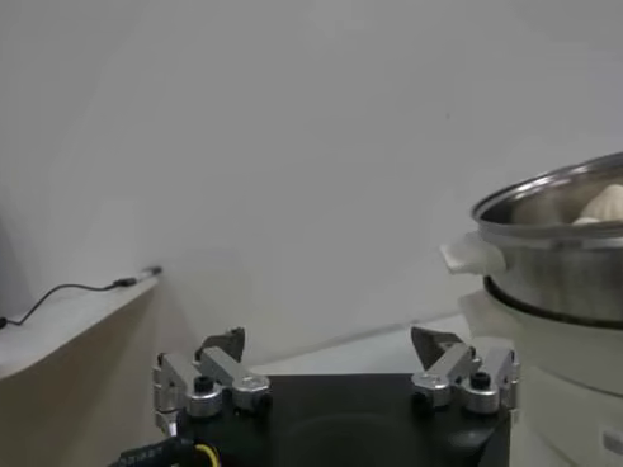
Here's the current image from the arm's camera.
### Please tell me the depth of the spot at pixel (240, 163) as seen from the camera.
[A] 28 in [B] 13 in [C] 119 in [D] 57 in
[A]

### the spot at pixel (305, 229) further than 40 in from cam
[A] No [B] Yes
[A]

### Which is closest to the camera between the spot at pixel (486, 287) and the spot at pixel (90, 270)?
[A] the spot at pixel (90, 270) [B] the spot at pixel (486, 287)
[B]

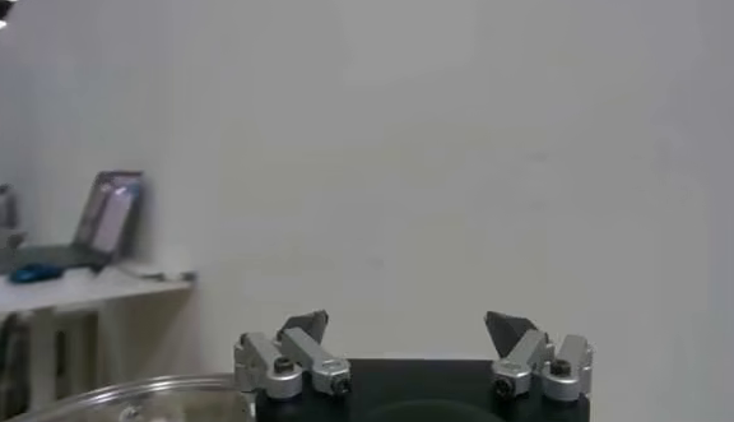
### Please tell me the depth of the spot at pixel (259, 176) as seen from the camera.
[A] 32 in [B] 19 in
[A]

### the spot at pixel (83, 310) further than 40 in from cam
[A] No [B] Yes
[B]

### Which is closest to the camera between the spot at pixel (553, 301) and the spot at pixel (158, 274)?
[A] the spot at pixel (158, 274) [B] the spot at pixel (553, 301)
[B]

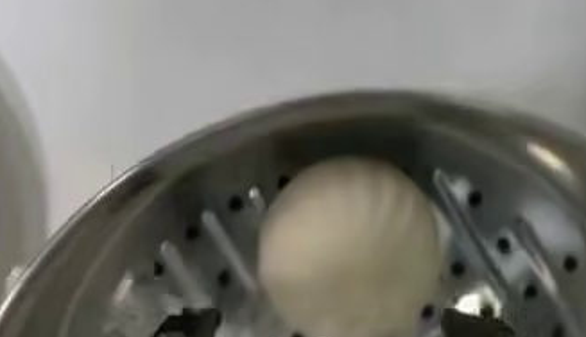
### Please tell me the depth of the spot at pixel (137, 56) as seen from the camera.
[A] 8 in [B] 31 in [C] 59 in [D] 16 in
[D]

### the spot at pixel (475, 115) further than 20 in from cam
[A] Yes [B] No
[B]

### Which is closest to the camera between the spot at pixel (414, 61) and the spot at pixel (167, 309)?
[A] the spot at pixel (167, 309) [B] the spot at pixel (414, 61)
[A]

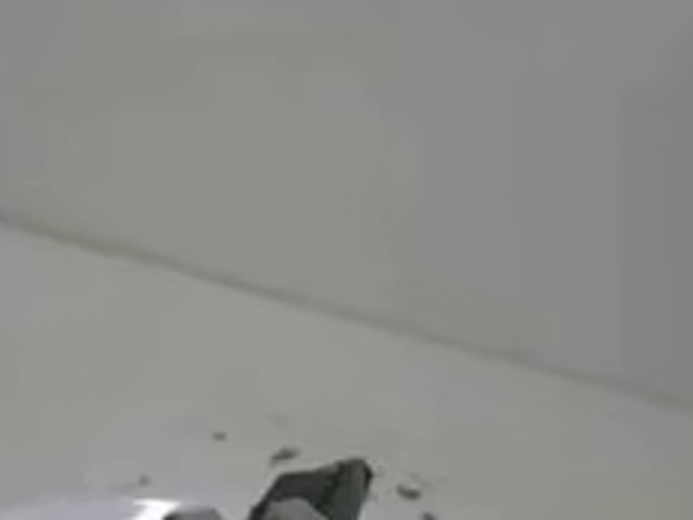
### Please tell me the depth of the spot at pixel (394, 7) as seen from the camera.
[A] 32 in [B] 13 in [C] 20 in
[C]

### the spot at pixel (570, 448) further than 40 in from cam
[A] No [B] Yes
[A]

### Which is closest to the camera between the spot at pixel (161, 409) and the spot at pixel (25, 104)?
[A] the spot at pixel (25, 104) [B] the spot at pixel (161, 409)
[B]

